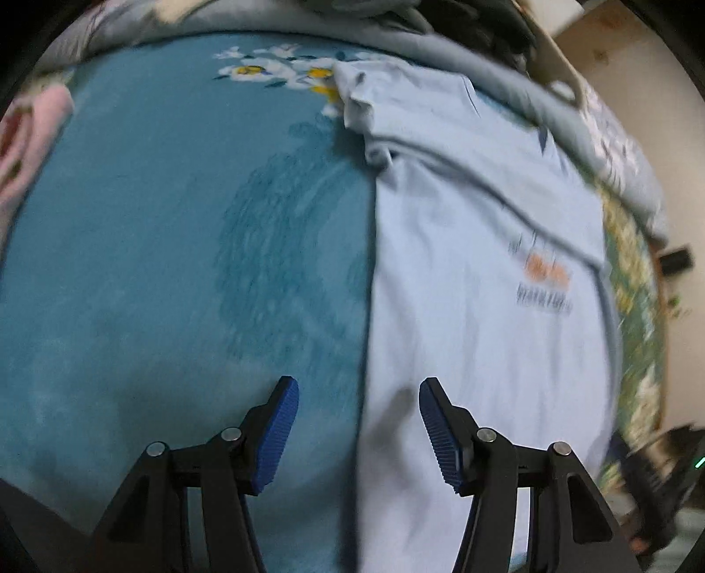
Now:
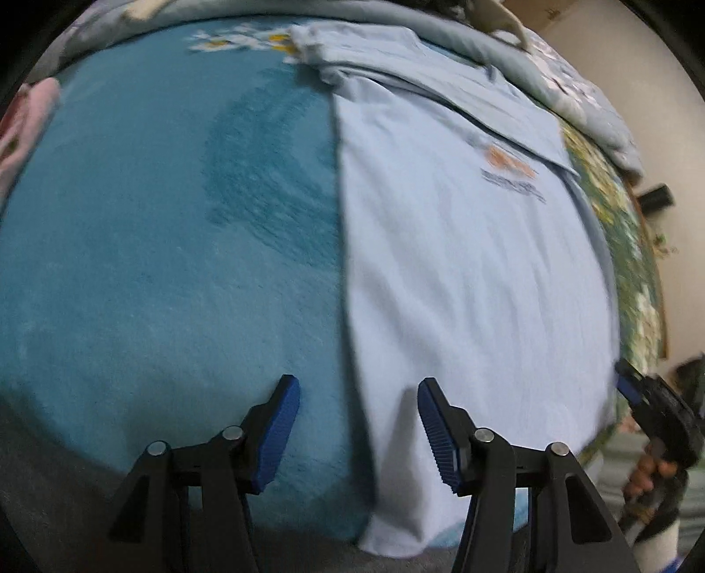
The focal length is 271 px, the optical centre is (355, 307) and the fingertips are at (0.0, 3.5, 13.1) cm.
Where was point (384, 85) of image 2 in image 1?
[432, 171]
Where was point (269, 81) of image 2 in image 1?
[302, 145]
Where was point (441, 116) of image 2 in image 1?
[487, 213]
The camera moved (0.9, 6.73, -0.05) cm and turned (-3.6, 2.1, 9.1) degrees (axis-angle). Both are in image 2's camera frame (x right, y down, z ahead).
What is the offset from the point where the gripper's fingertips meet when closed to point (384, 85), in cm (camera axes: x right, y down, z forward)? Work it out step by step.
In image 1: (432, 171)
Lens distortion: too large to triangulate
Estimated depth ≈ 18.0 cm
Right of the camera ≈ 2.6 cm
Down from the camera ≈ -19.7 cm
From the fingertips = (right, down, depth) - fingertips = (2.6, -19.7, 18.0) - (0.0, 3.5, 13.1) = (2.6, -23.2, 4.9) cm
Would the fingertips close on that exact spot? no
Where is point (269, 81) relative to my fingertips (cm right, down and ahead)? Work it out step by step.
In image 1: (302, 145)
Lens distortion: too large to triangulate
Estimated depth ≈ 15.1 cm
Right of the camera ≈ -6.8 cm
Down from the camera ≈ -17.9 cm
From the fingertips = (right, down, depth) - fingertips = (-6.8, -17.9, 15.1) - (0.0, 3.5, 13.1) = (-6.8, -21.4, 2.0) cm
Would the fingertips close on that exact spot? no
